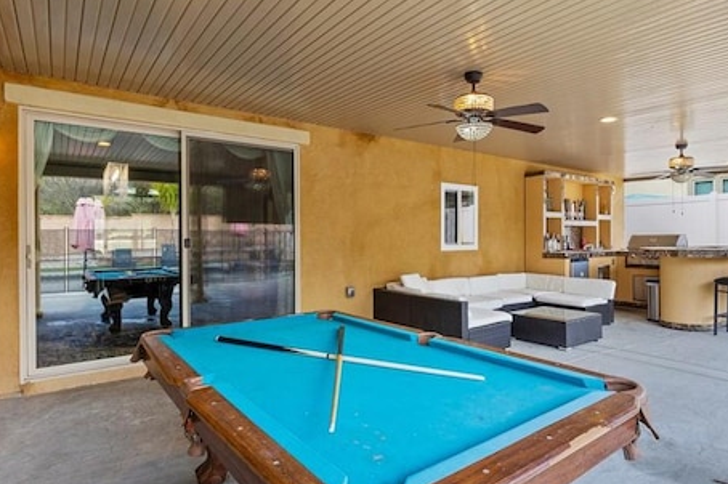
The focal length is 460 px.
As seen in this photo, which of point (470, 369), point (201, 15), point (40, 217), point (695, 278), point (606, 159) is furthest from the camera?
point (606, 159)

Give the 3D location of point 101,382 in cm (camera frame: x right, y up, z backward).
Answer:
(-229, -123, -436)

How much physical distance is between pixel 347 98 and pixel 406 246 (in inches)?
97.5

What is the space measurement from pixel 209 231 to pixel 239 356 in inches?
115

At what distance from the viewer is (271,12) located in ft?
9.15

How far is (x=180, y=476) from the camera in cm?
263

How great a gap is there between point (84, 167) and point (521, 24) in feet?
12.9

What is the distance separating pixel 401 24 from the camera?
2873 millimetres

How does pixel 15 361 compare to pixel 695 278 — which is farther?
pixel 695 278

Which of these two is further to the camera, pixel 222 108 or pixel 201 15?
pixel 222 108

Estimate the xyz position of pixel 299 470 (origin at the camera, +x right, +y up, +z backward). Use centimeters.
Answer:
(-14, -52, -110)

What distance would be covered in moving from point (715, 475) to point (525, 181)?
5938mm

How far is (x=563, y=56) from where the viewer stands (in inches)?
129

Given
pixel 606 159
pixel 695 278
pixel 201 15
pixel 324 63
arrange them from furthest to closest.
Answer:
1. pixel 606 159
2. pixel 695 278
3. pixel 324 63
4. pixel 201 15

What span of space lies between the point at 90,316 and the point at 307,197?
250 centimetres

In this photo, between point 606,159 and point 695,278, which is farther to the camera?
point 606,159

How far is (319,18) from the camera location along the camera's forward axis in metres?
2.85

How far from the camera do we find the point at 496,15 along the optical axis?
2.68 meters

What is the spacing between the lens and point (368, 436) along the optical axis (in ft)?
4.47

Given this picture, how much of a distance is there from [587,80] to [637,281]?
200 inches

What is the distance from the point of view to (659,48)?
10.1 ft

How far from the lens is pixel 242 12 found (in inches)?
110

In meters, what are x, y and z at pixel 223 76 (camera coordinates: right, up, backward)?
(-1.16, 1.40, -3.97)
